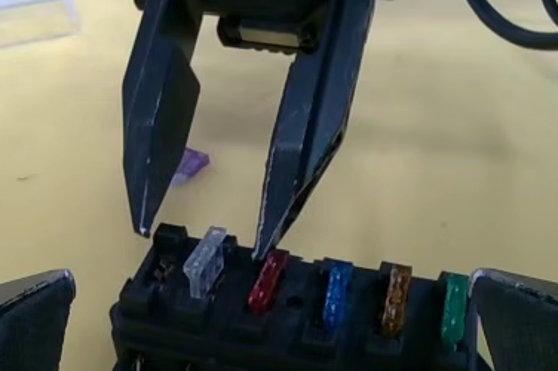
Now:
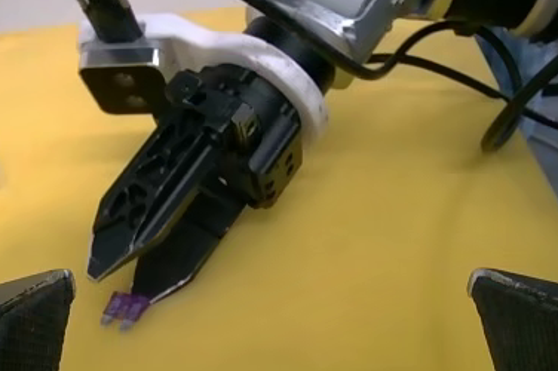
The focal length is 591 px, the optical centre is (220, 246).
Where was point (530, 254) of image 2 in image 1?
out of view
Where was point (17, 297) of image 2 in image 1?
on the gripper
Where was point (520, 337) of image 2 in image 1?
on the gripper
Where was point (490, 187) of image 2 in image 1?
out of view
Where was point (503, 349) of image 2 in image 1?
on the gripper
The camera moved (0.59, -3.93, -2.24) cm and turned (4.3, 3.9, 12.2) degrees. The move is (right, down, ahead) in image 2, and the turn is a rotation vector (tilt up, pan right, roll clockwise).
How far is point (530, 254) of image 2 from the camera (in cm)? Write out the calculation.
Same point in image 1: out of view, so can't triangulate
Depth ≈ 25.3 cm
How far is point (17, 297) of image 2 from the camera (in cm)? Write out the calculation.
Same point in image 1: it moves with the camera, so can't triangulate
Depth ≈ 8.0 cm
